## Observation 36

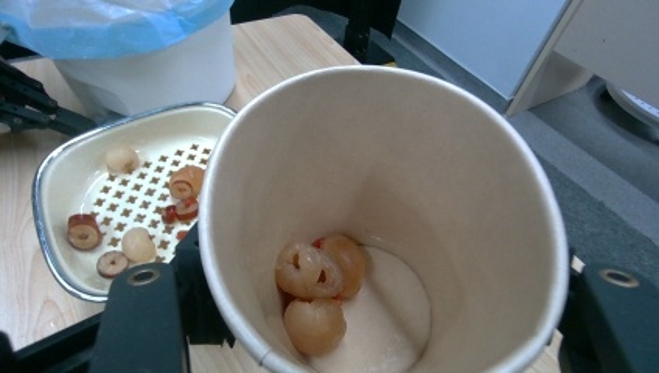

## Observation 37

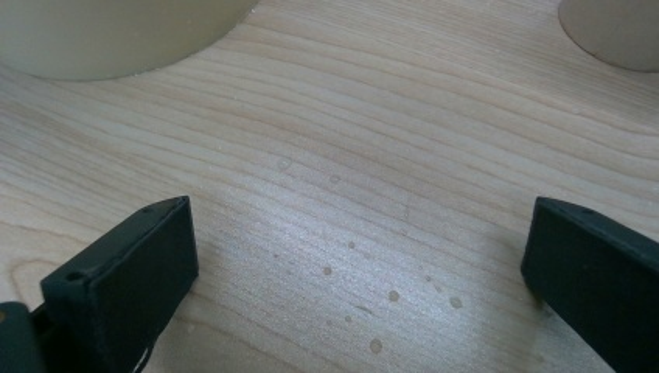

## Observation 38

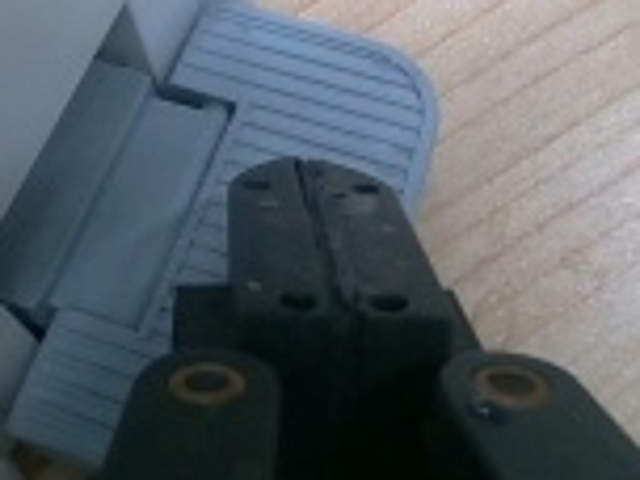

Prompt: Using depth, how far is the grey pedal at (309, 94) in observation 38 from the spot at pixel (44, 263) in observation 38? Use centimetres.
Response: Roughly 4.3 cm.

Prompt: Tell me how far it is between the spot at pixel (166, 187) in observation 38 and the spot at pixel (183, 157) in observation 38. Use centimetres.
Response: Roughly 0.5 cm.

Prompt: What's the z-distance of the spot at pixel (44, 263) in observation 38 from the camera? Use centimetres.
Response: Roughly 11.6 cm.

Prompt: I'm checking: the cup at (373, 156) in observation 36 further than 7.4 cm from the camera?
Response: Yes.

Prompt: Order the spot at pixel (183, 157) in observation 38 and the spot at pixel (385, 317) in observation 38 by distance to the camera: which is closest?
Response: The spot at pixel (385, 317) in observation 38.

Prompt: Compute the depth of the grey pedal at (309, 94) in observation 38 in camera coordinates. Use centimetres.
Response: Roughly 12.8 cm.

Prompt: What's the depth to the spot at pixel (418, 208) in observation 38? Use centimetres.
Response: Roughly 13.5 cm.

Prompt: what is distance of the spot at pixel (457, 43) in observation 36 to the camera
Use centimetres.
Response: Roughly 158.5 cm.

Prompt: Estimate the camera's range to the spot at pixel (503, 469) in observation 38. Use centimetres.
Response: Roughly 6.4 cm.

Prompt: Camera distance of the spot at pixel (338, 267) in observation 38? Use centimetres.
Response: Roughly 8.3 cm.

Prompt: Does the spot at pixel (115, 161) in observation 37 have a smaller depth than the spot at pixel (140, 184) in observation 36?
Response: Yes.

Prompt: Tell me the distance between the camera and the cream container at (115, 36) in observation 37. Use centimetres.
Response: Roughly 11.9 cm.

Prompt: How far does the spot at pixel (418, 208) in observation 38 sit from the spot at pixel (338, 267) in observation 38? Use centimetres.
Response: Roughly 5.4 cm.

